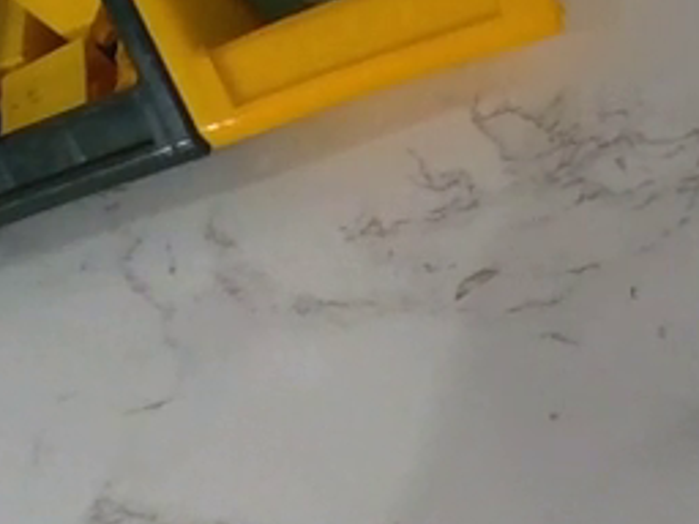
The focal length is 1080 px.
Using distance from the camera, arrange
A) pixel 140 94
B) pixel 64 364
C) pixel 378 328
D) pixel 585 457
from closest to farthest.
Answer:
1. pixel 585 457
2. pixel 378 328
3. pixel 140 94
4. pixel 64 364

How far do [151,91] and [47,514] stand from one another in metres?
0.145

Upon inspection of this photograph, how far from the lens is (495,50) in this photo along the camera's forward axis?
32.0 cm

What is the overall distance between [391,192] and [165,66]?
8.1 cm

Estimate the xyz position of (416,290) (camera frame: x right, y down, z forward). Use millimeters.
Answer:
(21, 9, 330)

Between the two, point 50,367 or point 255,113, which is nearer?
point 255,113

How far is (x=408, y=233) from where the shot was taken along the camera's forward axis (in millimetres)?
340

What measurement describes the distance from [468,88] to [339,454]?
4.91 inches

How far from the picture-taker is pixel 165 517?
34.0 cm

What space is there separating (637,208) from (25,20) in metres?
0.245

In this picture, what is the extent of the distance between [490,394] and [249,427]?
0.266 feet

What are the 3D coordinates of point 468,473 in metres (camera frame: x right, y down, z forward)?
(0.033, 0.059, 0.296)

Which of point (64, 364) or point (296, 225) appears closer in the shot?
point (296, 225)

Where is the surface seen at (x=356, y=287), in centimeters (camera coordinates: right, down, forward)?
(0.2, 0.9, 34.1)

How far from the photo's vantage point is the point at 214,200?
1.266ft

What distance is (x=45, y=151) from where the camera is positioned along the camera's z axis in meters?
0.376

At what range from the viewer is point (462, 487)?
295 mm

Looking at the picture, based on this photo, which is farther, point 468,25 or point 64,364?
point 64,364

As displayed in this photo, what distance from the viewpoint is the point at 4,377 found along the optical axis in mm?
401

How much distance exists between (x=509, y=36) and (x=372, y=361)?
0.103 meters

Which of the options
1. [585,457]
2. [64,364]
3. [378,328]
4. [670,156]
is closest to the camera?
[585,457]

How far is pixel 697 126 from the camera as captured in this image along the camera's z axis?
1.009 feet

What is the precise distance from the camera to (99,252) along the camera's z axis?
40.3 cm
